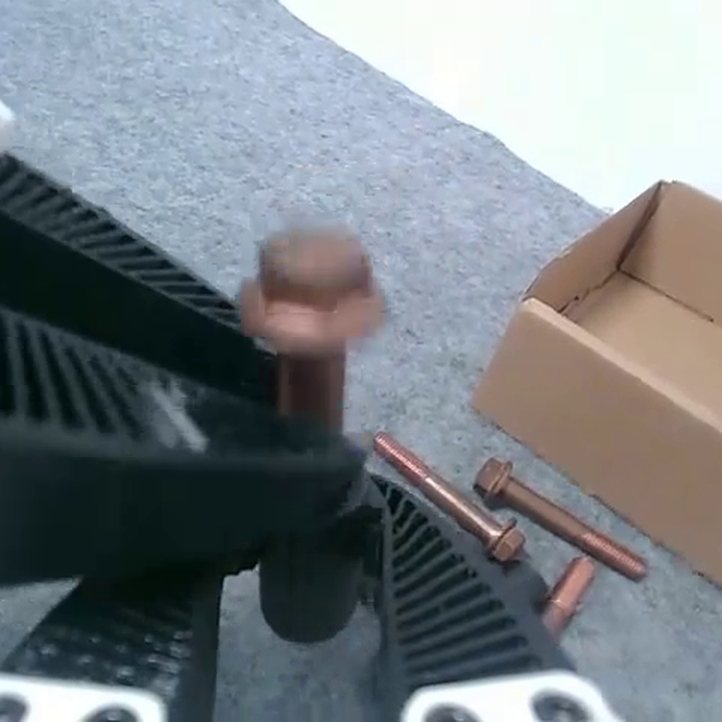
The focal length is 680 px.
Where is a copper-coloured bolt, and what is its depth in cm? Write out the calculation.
Pixel: (495, 485)
Endpoints: (480, 471), (631, 580)
Apparent span = √((631 - 480)² + (580 - 471)²) = 186 px
Physical span ≈ 7.4 cm
Depth = focal length · physical span / apparent span = 680 · 7.4 / 186 = 27.1 cm
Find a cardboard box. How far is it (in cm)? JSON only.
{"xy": [700, 367], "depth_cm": 38.1}
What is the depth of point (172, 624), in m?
0.088
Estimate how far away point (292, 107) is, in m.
0.508
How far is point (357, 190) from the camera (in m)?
0.444
